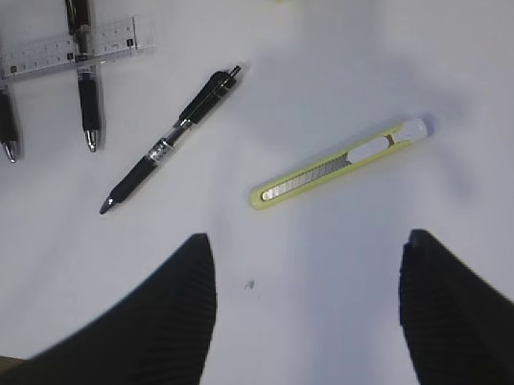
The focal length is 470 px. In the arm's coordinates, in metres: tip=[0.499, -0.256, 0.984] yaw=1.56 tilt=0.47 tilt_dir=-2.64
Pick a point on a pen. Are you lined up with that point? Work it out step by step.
Pen: at (221, 82)
Where the gripper would land: (368, 178)
Gap right in the image ~ -0.103 m
Gap up in the image ~ 0.065 m
Image right, in the arm's axes = (cos(yaw), sin(yaw)) = (cos(1.56), sin(1.56)) = (0.011, 1.000)
Image up, in the arm's axes = (-sin(yaw), cos(yaw)) = (-1.000, 0.011)
Move = gap right * image right + gap up * image up = -0.103 * (0.011, 1.000) + 0.065 * (-1.000, 0.011) = (-0.066, -0.102) m
Goal = tip + move = (0.499, -0.256) + (-0.066, -0.102) = (0.433, -0.358) m
Distance to move = sqrt((-0.066)**2 + (-0.102)**2) = 0.121 m
Lined up (within 0.02 m)? 0.121 >= 0.02, so no
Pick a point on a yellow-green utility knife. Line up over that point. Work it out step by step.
Yellow-green utility knife: at (409, 131)
Where the gripper would land: (368, 178)
Gap right in the image ~ 0.027 m
Gap up in the image ~ 0.030 m
Image right, in the arm's axes = (cos(yaw), sin(yaw)) = (cos(1.56), sin(1.56)) = (0.011, 1.000)
Image up, in the arm's axes = (-sin(yaw), cos(yaw)) = (-1.000, 0.011)
Move = gap right * image right + gap up * image up = 0.027 * (0.011, 1.000) + 0.030 * (-1.000, 0.011) = (-0.030, 0.027) m
Goal = tip + move = (0.499, -0.256) + (-0.030, 0.027) = (0.469, -0.229) m
Distance to move = sqrt((-0.030)**2 + 0.027**2) = 0.040 m
Lined up to begin with (within 0.02 m)? 0.040 >= 0.02, so no
